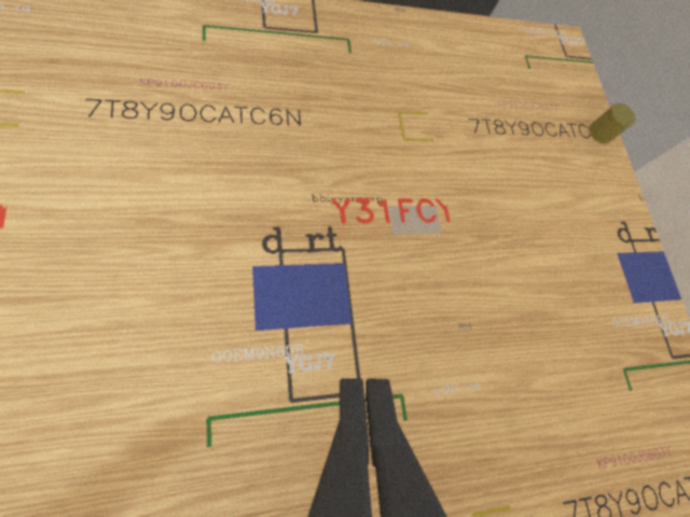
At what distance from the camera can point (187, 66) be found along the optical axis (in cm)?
27.9

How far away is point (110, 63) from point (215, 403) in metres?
0.21

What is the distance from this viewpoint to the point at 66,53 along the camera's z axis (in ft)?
0.86

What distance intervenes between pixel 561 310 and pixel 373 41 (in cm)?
23.1

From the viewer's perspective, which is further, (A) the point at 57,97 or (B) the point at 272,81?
(B) the point at 272,81

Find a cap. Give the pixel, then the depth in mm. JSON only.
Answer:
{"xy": [611, 123], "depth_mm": 321}

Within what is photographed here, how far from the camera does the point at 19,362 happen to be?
20.3 cm

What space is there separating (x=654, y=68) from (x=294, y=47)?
7.426 feet

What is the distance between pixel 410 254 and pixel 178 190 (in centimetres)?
14.1

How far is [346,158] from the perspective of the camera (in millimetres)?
281

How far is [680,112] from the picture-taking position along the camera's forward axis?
1.87 metres

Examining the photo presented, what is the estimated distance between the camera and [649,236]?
31.7 cm

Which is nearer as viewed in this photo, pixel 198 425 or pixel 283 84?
pixel 198 425

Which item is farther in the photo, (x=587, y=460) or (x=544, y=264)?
(x=544, y=264)

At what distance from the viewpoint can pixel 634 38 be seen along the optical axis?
1.98 meters

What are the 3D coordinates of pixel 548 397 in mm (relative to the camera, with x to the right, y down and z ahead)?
(119, 82, 255)

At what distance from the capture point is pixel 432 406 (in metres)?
0.24

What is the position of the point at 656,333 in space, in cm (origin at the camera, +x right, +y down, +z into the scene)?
(20.6, 5.0, 28.8)
